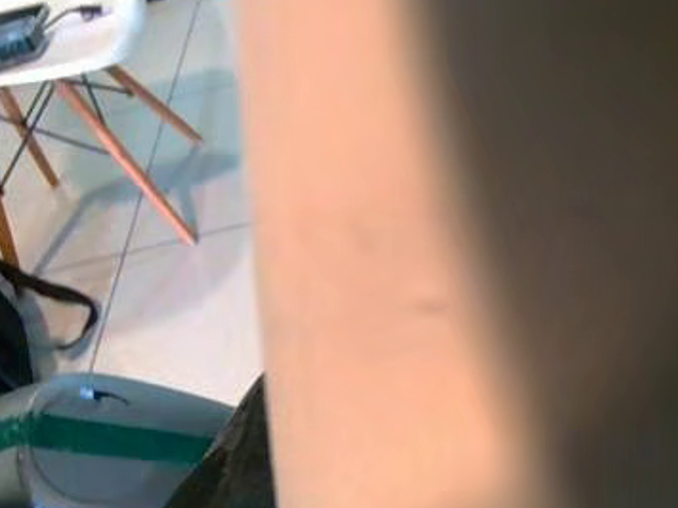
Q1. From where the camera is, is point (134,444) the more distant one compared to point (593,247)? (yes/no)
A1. yes

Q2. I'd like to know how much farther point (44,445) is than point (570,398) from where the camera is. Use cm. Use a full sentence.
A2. Behind point (570,398), at a greater camera distance, sits point (44,445), by 26.4 centimetres.

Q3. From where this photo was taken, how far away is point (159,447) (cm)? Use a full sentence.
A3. Point (159,447) sits 32.3 centimetres from the camera.

